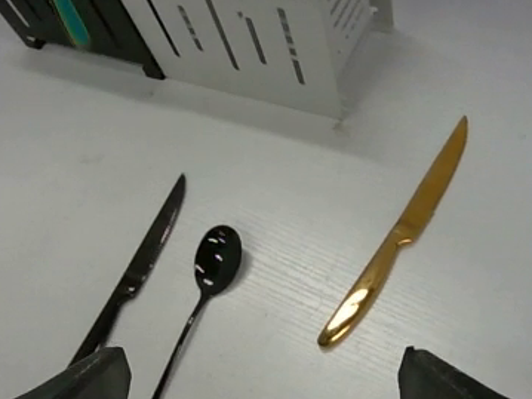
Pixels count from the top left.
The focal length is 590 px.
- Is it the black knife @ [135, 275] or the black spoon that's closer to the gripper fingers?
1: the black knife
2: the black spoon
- 2
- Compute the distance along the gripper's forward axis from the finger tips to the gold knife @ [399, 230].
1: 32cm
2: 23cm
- 2
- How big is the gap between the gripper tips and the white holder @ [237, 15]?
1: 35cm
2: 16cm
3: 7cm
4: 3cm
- 1
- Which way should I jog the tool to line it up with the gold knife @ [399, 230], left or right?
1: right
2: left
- 1
